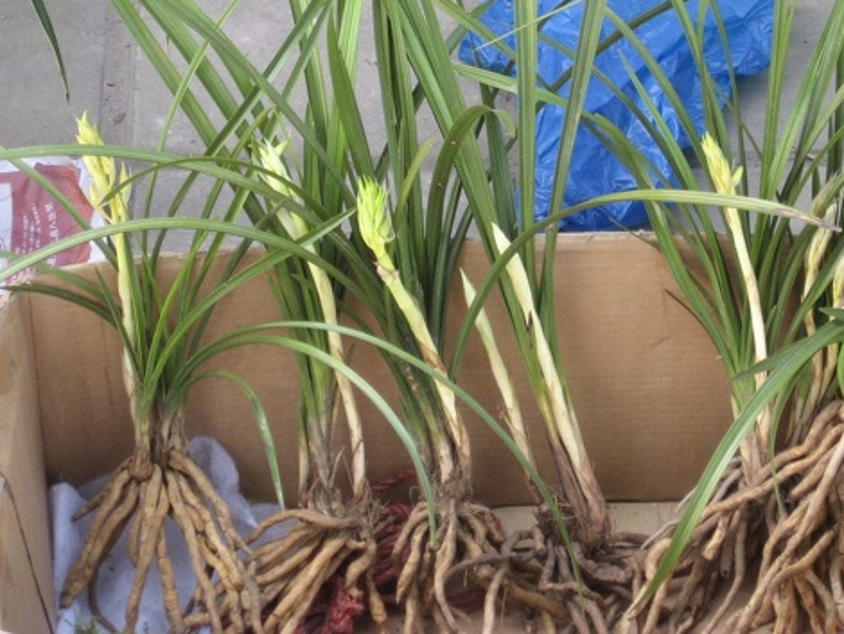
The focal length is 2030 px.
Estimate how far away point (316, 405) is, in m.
1.439
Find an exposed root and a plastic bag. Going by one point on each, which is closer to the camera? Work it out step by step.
Exposed root: pixel (146, 525), depth ≈ 142.0 cm
Plastic bag: pixel (622, 76), depth ≈ 198.3 cm
Compare the depths: 142.0 < 198.3
Answer: exposed root
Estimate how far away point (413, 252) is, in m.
1.397
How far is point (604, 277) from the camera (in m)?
1.497
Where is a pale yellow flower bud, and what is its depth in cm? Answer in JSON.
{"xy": [103, 176], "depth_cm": 135.0}
